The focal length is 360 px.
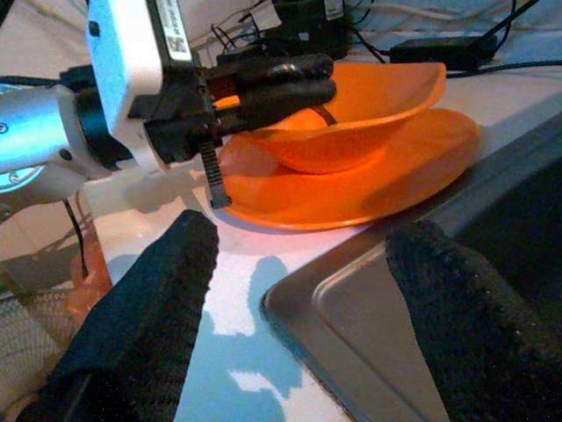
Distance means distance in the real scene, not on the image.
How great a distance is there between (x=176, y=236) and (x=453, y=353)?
6.6 centimetres

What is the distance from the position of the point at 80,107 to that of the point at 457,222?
9.36 inches

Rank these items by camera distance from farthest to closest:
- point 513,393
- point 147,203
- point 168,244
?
point 147,203
point 168,244
point 513,393

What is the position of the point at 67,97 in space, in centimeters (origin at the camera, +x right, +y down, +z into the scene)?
(-11.3, -5.8, 18.5)

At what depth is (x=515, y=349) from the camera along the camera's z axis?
0.191 ft

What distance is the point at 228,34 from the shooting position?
0.760m

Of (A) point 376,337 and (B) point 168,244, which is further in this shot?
(A) point 376,337

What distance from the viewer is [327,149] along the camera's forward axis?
0.252m

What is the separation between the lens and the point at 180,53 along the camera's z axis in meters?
0.130

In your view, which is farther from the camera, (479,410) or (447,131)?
(447,131)

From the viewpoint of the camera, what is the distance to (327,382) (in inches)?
6.07

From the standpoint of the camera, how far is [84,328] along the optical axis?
0.205ft

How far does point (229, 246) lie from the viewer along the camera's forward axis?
253mm

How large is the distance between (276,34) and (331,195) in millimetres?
505

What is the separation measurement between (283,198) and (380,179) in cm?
7.8

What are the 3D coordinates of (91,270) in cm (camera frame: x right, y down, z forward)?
(-23.5, 7.9, 43.3)

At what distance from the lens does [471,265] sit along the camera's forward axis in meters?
0.073

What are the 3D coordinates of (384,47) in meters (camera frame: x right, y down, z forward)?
(0.180, -0.276, 0.612)

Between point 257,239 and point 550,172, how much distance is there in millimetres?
236

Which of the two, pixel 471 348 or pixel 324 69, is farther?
pixel 324 69

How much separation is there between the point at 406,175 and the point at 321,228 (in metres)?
0.090

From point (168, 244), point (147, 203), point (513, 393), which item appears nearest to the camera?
point (513, 393)

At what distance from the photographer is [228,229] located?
0.269 metres
